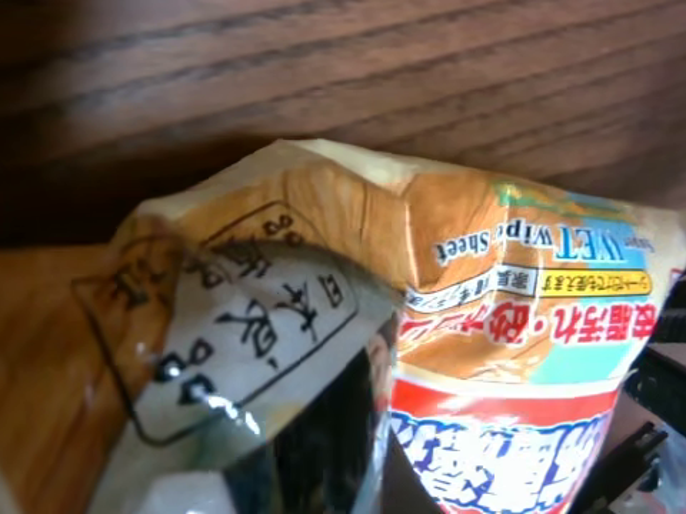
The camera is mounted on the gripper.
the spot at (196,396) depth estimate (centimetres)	4.9
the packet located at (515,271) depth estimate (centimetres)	10.8
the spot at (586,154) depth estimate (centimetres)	14.2
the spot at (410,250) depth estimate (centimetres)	8.9
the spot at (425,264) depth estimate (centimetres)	9.0
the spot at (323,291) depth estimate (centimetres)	6.6
